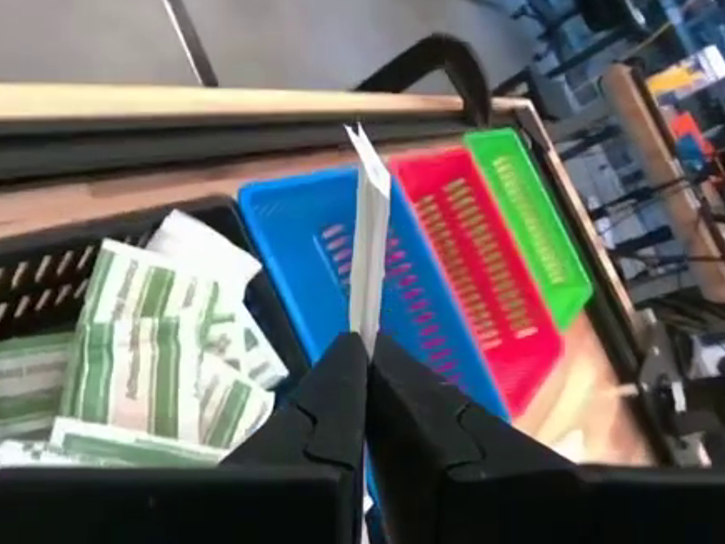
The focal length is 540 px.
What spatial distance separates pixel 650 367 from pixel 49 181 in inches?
24.60

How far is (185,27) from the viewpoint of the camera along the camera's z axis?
5.213 feet

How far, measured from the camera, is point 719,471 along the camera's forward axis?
38 mm

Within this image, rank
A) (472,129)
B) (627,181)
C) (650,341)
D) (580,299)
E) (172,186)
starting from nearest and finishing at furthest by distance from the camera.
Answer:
(172,186) → (580,299) → (472,129) → (650,341) → (627,181)

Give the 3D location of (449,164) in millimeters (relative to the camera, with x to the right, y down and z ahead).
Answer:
(58, -73, 374)

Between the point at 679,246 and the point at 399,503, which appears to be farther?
the point at 679,246

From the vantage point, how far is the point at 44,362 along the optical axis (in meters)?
0.154

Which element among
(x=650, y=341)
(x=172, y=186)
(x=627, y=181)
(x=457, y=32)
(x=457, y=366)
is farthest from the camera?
(x=457, y=32)

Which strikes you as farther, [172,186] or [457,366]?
[457,366]

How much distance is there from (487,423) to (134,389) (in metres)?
0.116

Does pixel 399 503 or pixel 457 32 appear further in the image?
pixel 457 32

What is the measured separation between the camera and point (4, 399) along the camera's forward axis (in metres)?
0.150

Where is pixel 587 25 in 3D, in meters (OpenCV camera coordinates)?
(1.525, -1.680, 3.790)

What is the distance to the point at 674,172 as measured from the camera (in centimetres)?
164.9

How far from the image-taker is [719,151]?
5.748 feet

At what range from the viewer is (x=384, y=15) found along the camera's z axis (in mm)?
2703

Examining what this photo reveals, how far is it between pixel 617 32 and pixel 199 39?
3.078 metres

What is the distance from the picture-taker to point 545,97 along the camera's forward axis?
2.367 m

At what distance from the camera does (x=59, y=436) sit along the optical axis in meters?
0.130

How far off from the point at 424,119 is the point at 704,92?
5.934 feet

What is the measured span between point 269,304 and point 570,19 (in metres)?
4.445

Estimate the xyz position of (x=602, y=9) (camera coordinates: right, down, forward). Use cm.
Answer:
(157.3, -173.3, 366.7)

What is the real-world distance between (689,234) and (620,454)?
136.2 cm
